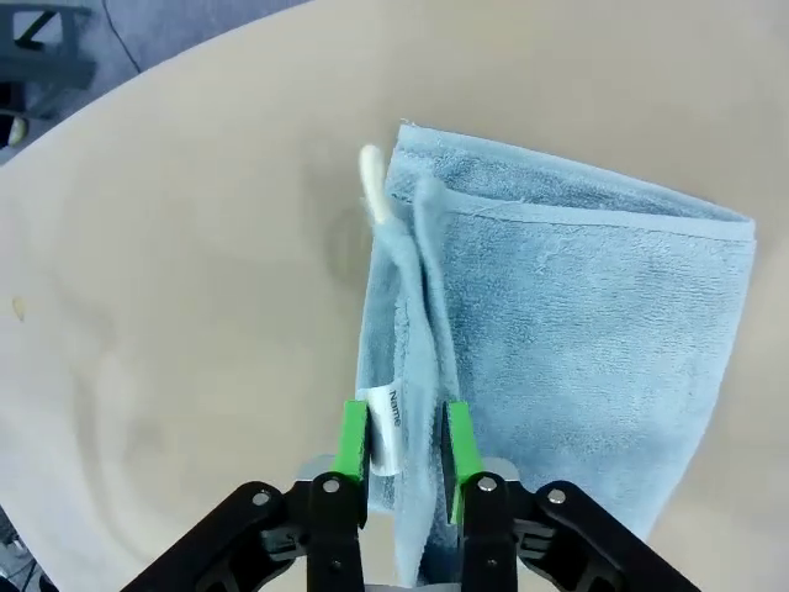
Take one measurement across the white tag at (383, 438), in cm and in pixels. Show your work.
Real size ≈ 2.9 cm
Endpoints: (379, 386), (386, 475)
Size in pixels = √((386 − 379)² + (475 − 386)²) = 89 px
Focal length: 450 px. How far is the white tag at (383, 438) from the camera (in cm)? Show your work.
Distance from the camera = focal length × real size ÷ size in pixels = 450 × 2.9 ÷ 89 = 14.7 cm
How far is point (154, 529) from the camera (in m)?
0.290
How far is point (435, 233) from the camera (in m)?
0.172
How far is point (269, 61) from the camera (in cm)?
17.5
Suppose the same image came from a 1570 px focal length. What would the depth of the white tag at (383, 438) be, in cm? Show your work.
Distance from the camera = focal length × real size ÷ size in pixels = 1570 × 2.9 ÷ 89 = 51.2 cm
